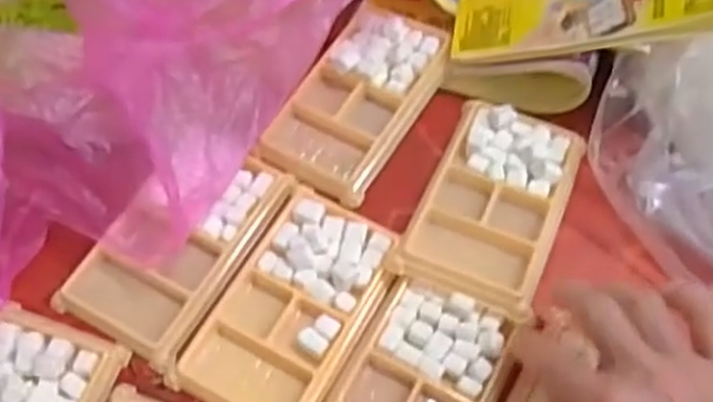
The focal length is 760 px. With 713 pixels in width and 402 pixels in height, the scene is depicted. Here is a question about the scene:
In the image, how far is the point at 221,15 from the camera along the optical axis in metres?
0.438

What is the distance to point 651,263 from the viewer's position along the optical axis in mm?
442

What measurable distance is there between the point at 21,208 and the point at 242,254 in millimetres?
131

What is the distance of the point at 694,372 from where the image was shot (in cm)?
33.5

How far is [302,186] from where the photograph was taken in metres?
0.464

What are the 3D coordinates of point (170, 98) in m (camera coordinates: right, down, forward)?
(-0.105, -0.058, 0.429)

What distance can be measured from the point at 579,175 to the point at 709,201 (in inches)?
2.89

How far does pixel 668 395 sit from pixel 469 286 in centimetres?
12.0

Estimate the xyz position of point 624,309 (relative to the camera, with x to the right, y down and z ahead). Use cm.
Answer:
(12.5, 5.0, 35.4)

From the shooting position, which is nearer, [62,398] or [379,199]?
[62,398]

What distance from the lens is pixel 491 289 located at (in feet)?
1.344

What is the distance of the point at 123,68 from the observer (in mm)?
409

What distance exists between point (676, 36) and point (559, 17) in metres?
0.069

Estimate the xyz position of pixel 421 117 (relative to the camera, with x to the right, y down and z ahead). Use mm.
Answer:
(42, -54, 491)

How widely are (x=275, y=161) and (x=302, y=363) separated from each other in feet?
0.438

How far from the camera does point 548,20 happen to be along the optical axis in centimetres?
45.9

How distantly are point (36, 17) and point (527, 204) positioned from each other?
32.6 cm

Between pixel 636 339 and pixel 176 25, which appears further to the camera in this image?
pixel 176 25

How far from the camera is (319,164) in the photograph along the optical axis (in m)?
0.472

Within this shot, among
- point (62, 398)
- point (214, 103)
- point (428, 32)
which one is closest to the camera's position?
point (62, 398)

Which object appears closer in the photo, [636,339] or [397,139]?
[636,339]

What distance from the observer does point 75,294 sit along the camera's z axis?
42.8 cm

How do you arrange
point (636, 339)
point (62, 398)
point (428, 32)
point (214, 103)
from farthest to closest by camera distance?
point (428, 32) > point (214, 103) > point (62, 398) > point (636, 339)
